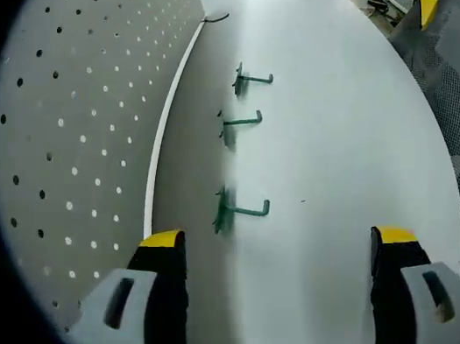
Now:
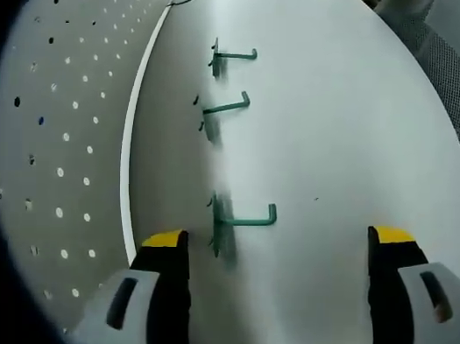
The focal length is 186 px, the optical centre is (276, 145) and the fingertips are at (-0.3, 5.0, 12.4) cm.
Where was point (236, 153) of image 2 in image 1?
[246, 157]
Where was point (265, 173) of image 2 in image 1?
[266, 175]
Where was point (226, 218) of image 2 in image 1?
[229, 205]
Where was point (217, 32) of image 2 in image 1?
[243, 55]
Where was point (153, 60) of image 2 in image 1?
[186, 76]
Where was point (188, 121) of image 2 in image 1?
[212, 128]
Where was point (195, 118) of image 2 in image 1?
[217, 127]
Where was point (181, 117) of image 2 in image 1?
[206, 126]
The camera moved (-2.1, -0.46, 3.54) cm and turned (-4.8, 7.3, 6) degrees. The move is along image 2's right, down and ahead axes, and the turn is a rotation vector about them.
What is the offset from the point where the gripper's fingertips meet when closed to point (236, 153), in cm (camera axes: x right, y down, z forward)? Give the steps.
Same point in image 1: (246, 157)
Lens distortion: small
Corrected for the turn = (246, 157) rotated by (4.8, -7.3, -6) degrees = (222, 146)
Disparity in x = 222 - 236 = -14 px
Pixels from centre = 222 - 276 = -54 px
Depth = (focal length · move right - pixels from centre · move ahead) / disparity = (186 · (-2.1) - (-54) · 3.54) / (-14) = (-390.6 - (-191.16)) / (-14) = -199.44 / (-14) = 14.2 cm
Right of the camera = (x - centre x) · depth / focal length = (236 - 276) · 14.2 / 186 = -3.1 cm
Down from the camera = (y - centre y) · depth / focal length = (153 - 145) · 14.2 / 186 = 0.6 cm
From the fingertips = (right, down, depth) - fingertips = (-3.1, 0.6, 14.2) - (-0.3, 5.0, 12.4) = (-2.8, -4.4, 1.8) cm
Is that point where the fingertips would close? no
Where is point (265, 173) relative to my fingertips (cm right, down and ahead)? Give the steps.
Same point in image 1: (266, 175)
Lens distortion: small
Corrected for the turn = (266, 175) rotated by (4.8, -7.3, -6) degrees = (245, 162)
Disparity in x = 245 - 265 = -20 px
Pixels from centre = 245 - 276 = -31 px
Depth = (focal length · move right - pixels from centre · move ahead) / disparity = (186 · (-2.1) - (-31) · 3.54) / (-20) = (-390.6 - (-109.74)) / (-20) = -280.86 / (-20) = 14.0 cm
Right of the camera = (x - centre x) · depth / focal length = (265 - 276) · 14.0 / 186 = -0.8 cm
Down from the camera = (y - centre y) · depth / focal length = (173 - 145) · 14.0 / 186 = 2.1 cm
From the fingertips = (right, down, depth) - fingertips = (-0.8, 2.1, 14.0) - (-0.3, 5.0, 12.4) = (-0.5, -2.9, 1.6) cm
Is that point where the fingertips would close? no
